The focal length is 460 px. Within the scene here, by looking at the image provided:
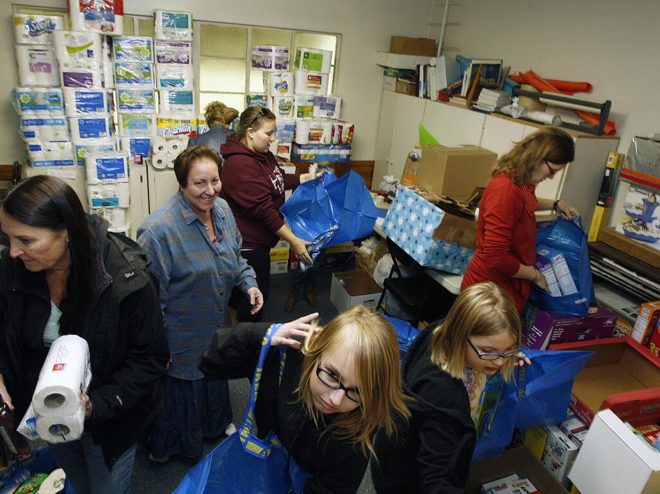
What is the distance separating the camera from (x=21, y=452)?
1404mm

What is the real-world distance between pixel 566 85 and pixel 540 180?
1.54 meters

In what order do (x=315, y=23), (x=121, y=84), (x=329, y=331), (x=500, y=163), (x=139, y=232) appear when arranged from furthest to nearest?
1. (x=315, y=23)
2. (x=121, y=84)
3. (x=500, y=163)
4. (x=139, y=232)
5. (x=329, y=331)

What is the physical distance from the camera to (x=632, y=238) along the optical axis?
2.59 metres

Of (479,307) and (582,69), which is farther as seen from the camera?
(582,69)

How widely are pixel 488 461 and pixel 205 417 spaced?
1.36 m

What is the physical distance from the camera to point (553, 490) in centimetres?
190

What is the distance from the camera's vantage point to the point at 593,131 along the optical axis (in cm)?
291

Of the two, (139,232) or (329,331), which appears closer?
(329,331)

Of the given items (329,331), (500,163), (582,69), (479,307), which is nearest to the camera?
(329,331)

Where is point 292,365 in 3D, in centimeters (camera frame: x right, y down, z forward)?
(-10, 31, 121)

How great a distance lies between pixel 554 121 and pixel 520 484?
2260 millimetres

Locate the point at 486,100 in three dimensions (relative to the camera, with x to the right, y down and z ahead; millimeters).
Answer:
(1191, -1113, 3511)

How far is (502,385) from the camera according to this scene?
1759mm

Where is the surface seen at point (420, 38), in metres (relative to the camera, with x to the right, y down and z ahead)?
(0.92, -2.12, 4.71)

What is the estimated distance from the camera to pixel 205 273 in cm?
190

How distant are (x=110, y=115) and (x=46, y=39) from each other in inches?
26.3

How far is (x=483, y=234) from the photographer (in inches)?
87.9

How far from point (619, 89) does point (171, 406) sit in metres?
3.23

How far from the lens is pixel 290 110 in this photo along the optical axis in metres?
4.42

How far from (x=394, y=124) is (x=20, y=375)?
4.10 metres

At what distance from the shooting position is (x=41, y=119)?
142 inches
